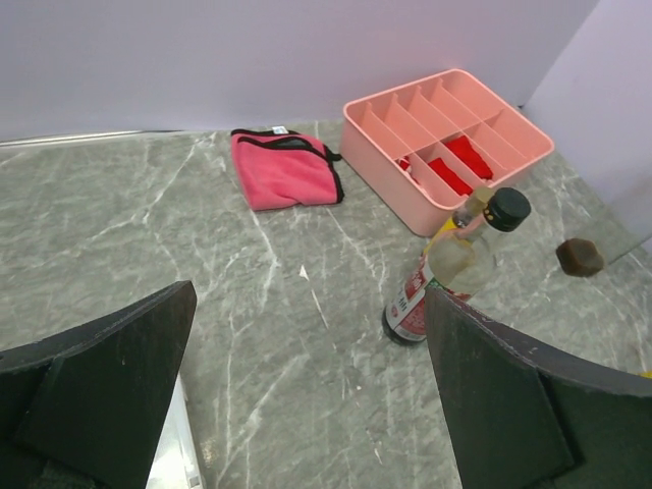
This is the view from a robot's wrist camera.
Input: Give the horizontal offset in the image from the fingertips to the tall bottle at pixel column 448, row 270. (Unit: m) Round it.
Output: Probably 0.12 metres right.
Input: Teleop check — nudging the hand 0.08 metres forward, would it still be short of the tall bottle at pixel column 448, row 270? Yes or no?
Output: Yes
